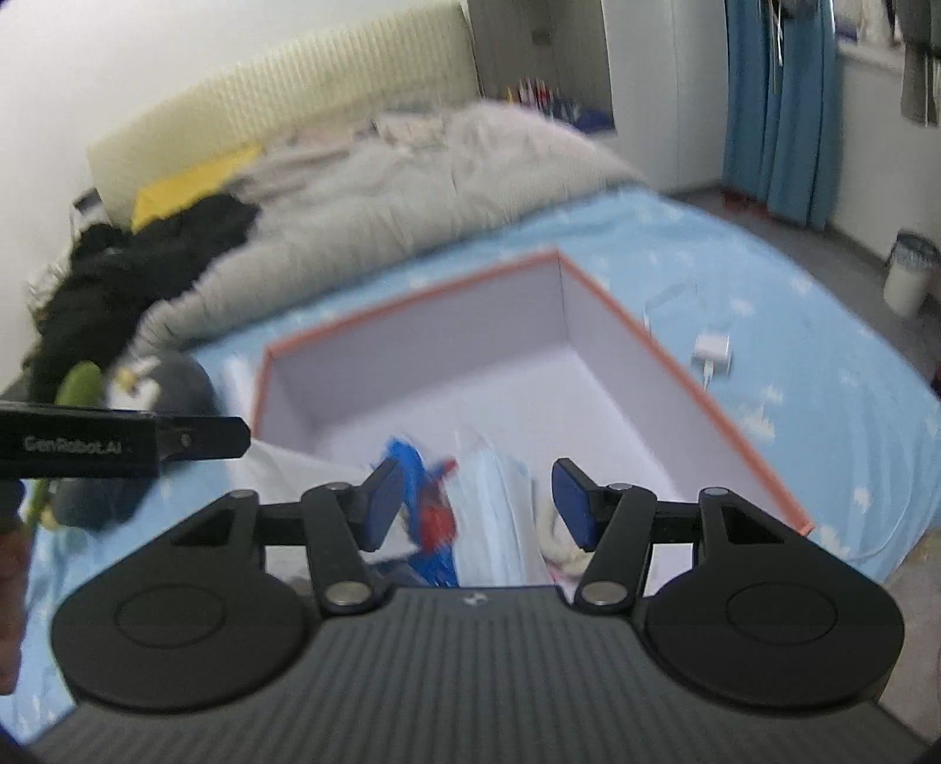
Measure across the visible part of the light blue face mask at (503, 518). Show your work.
Physical span ≈ 5.7 cm
Edge pixels: (456, 528), (533, 512)
Span in pixels = √((533 − 456)² + (528 − 512)²) = 79 px
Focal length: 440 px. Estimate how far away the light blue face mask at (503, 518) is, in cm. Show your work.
Distance = focal length × physical span / span in pixels = 440 × 5.7 / 79 = 31.7 cm
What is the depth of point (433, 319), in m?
0.421
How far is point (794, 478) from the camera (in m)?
0.294
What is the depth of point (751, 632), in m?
0.041
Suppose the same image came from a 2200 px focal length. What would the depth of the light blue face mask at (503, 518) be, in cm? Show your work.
Distance = focal length × physical span / span in pixels = 2200 × 5.7 / 79 = 158.7 cm
